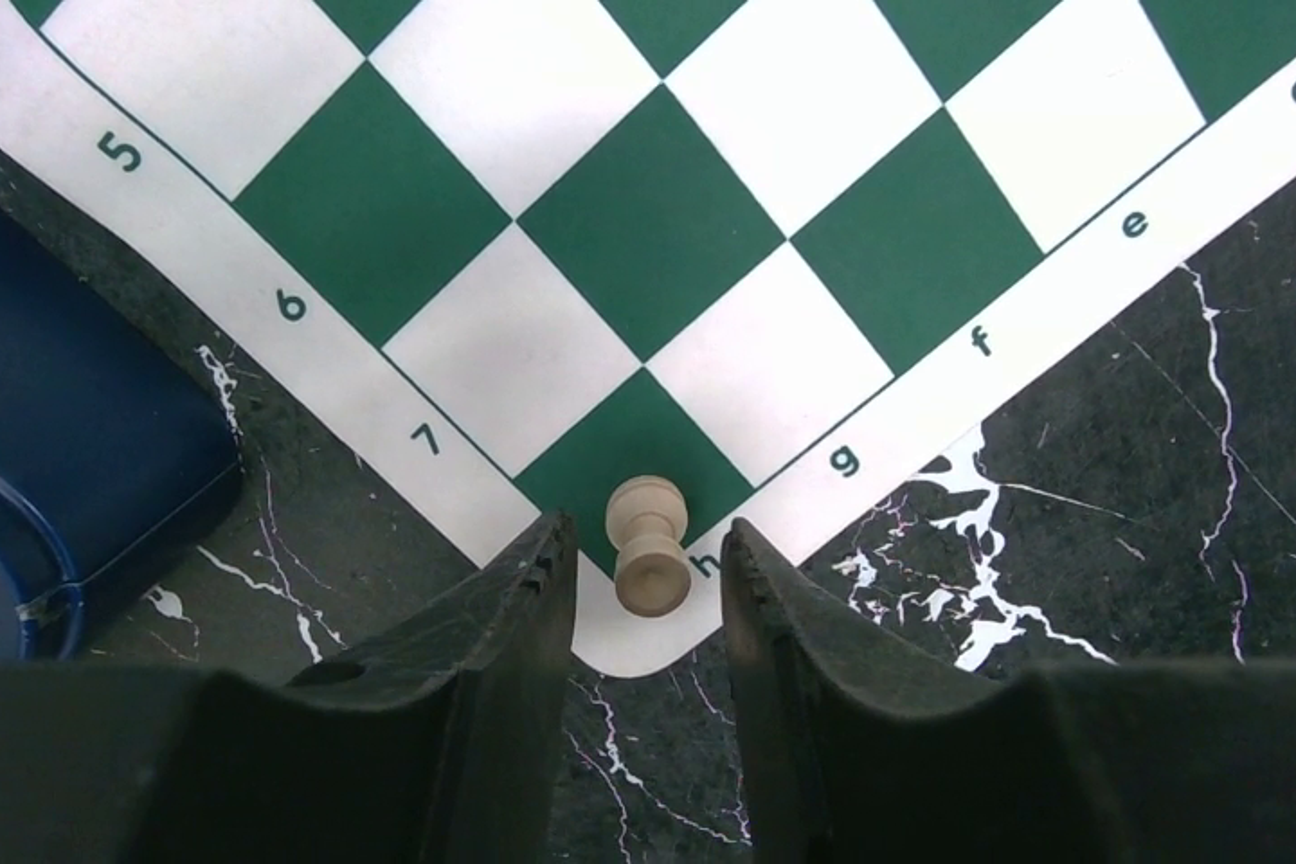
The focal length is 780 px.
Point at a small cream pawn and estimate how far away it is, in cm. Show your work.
Position in the image: (647, 508)
Endpoints: (617, 548), (680, 544)
Size in the image = √((680 − 617)² + (548 − 544)²) = 63 px
Physical size ≈ 1.2 cm
Depth = focal length × physical size ÷ size in the image = 780 × 1.2 ÷ 63 = 14.9 cm
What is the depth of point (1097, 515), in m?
0.17
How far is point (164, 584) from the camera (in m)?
0.17
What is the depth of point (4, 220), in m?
0.14
